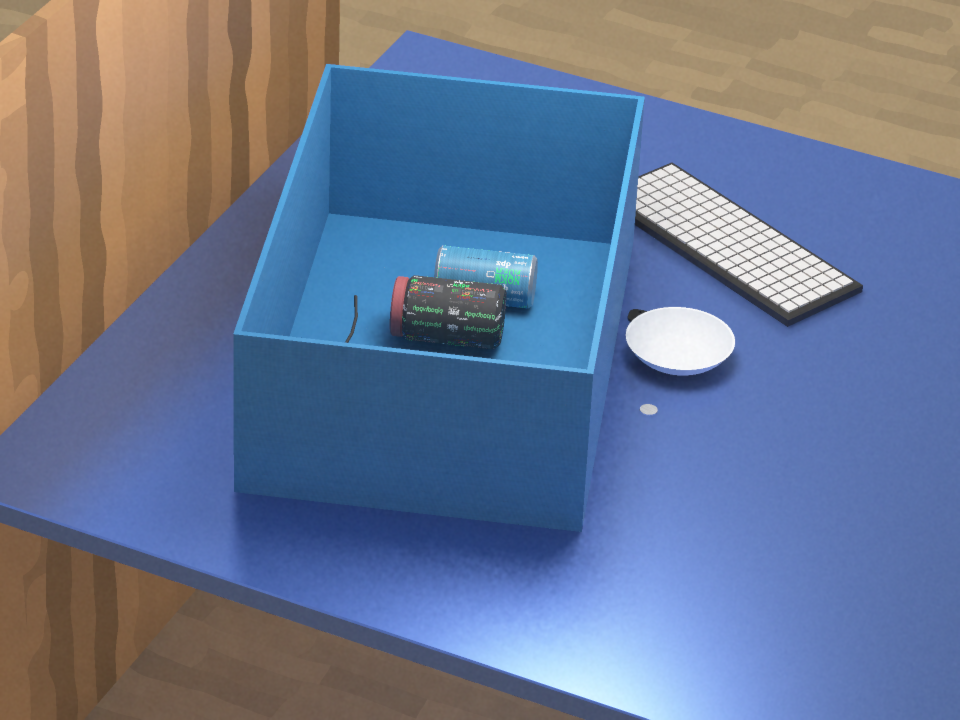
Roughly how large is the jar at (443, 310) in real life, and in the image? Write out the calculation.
Actual size ≈ 13.6 cm
Endpoints: (391, 305), (504, 317)
Apparent size = √((504 - 391)² + (317 - 305)²) = 114 px
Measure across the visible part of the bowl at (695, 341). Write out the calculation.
Actual size ≈ 13.0 cm
Endpoints: (627, 341), (734, 341)
Apparent size = 734 - 627 = 107 px
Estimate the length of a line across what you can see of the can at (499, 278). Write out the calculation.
Actual size ≈ 12.3 cm
Endpoints: (435, 271), (535, 282)
Apparent size = √((535 - 435)² + (282 - 271)²) = 101 px
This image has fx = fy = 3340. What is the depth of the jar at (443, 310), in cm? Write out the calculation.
Depth = focal length · actual size / apparent size = 3340 · 13.6 / 114 = 398.5 cm
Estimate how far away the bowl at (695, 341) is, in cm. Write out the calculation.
Depth = focal length · actual size / apparent size = 3340 · 13.0 / 107 = 405.8 cm
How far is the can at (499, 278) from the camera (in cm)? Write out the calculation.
Depth = focal length · actual size / apparent size = 3340 · 12.3 / 101 = 406.8 cm
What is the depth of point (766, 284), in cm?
417.4
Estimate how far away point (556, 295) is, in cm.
415.8
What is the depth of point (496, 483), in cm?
375.4
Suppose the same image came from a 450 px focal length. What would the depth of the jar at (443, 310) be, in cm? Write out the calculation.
Depth = focal length · actual size / apparent size = 450 · 13.6 / 114 = 53.7 cm
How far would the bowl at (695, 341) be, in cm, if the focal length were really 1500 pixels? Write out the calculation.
Depth = focal length · actual size / apparent size = 1500 · 13.0 / 107 = 182.2 cm
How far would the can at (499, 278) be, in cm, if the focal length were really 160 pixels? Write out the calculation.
Depth = focal length · actual size / apparent size = 160 · 12.3 / 101 = 19.5 cm
